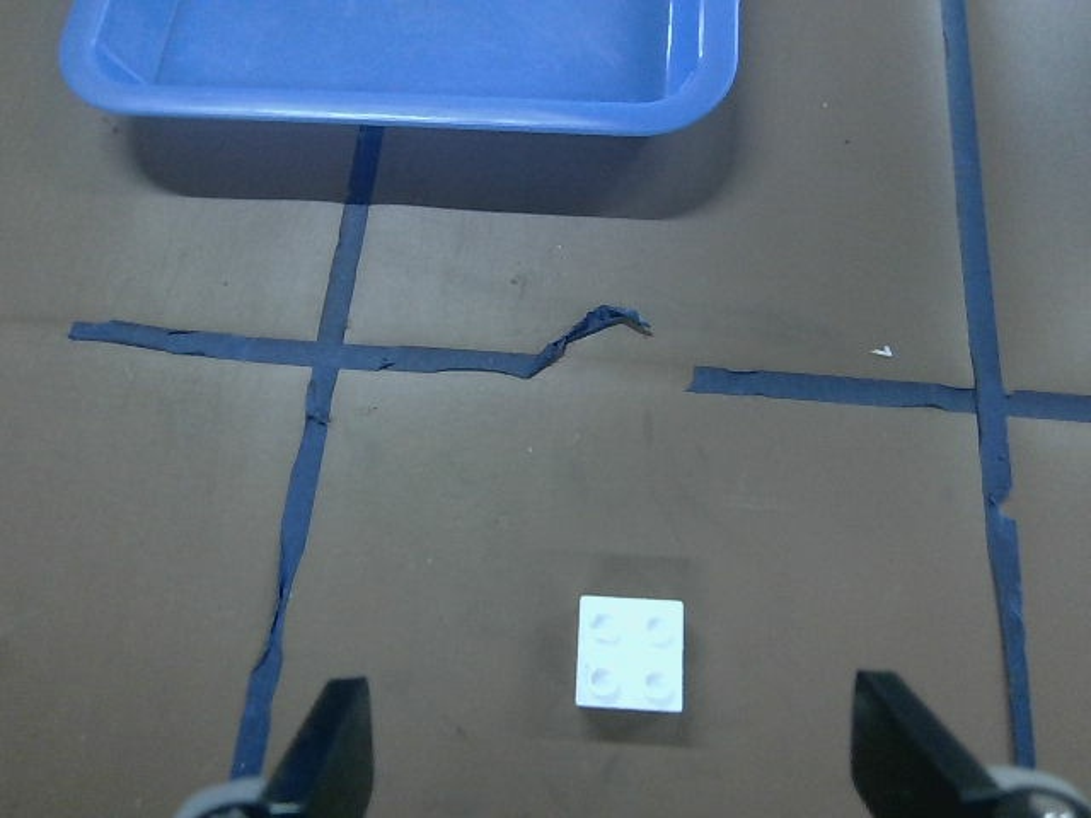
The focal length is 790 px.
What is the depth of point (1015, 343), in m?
0.285
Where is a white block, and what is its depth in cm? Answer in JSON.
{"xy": [631, 646], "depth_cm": 23.9}
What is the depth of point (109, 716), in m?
0.258
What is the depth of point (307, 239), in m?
0.313
